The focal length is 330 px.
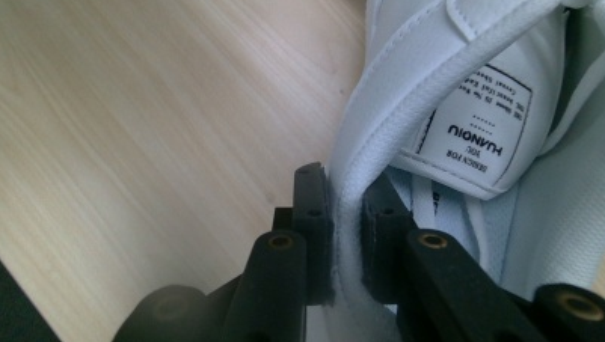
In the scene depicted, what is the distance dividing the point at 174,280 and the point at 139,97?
12.3 centimetres

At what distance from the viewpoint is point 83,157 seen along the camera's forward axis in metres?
0.215

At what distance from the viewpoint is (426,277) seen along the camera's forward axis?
6.1 cm

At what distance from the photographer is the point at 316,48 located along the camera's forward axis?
8.81 inches

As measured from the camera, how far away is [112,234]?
0.208m

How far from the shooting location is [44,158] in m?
0.215

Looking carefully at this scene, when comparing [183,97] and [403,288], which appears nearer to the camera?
[403,288]

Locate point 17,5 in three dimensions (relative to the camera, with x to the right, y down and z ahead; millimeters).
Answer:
(-197, -115, 228)

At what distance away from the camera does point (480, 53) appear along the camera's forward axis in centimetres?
7.8

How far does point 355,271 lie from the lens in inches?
3.52

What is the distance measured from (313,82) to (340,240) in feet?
0.498

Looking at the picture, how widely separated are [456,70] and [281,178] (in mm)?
146

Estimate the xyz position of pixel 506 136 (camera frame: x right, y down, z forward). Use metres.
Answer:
(0.101, -0.017, 0.161)

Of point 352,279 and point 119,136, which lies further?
point 119,136

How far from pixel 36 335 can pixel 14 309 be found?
0.070 ft

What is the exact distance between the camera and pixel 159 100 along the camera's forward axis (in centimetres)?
22.0

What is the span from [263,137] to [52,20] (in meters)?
0.169

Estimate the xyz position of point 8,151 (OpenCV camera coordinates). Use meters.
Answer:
(-0.192, -0.013, 0.215)

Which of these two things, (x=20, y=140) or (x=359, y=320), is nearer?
(x=359, y=320)

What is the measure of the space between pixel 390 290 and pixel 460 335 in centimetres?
3.2

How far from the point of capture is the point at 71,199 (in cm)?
21.1
